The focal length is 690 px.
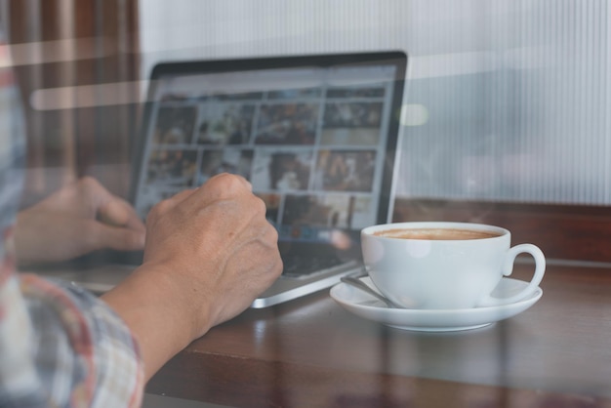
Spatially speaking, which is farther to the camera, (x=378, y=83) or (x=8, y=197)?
(x=378, y=83)

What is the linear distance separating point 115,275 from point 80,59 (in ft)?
1.74

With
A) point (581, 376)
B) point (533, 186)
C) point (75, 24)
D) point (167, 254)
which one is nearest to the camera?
point (581, 376)

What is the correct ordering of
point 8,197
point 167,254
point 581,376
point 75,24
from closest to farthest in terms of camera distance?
point 8,197
point 581,376
point 167,254
point 75,24

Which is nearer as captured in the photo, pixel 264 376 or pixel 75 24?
pixel 264 376

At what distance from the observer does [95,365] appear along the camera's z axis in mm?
276

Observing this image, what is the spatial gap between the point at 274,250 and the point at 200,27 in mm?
543

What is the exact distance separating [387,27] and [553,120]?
0.76 feet

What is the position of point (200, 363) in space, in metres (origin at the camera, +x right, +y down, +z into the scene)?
(-0.06, 0.10, 0.42)

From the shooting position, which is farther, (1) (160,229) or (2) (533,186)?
(2) (533,186)

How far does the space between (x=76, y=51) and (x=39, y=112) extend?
0.11 m

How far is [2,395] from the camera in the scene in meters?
0.24

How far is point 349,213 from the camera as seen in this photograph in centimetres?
75

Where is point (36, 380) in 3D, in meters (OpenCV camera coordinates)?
(-0.10, 0.06, 0.25)

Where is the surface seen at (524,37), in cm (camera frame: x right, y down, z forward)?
(23, -18, 74)

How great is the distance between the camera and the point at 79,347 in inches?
10.8

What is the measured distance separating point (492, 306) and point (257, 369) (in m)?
0.15

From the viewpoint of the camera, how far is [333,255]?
74cm

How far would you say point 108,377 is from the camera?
0.28m

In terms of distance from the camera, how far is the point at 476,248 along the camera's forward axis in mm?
439

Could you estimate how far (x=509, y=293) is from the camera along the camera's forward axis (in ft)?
1.62

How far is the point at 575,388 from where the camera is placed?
0.34m

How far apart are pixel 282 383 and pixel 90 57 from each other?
2.67ft
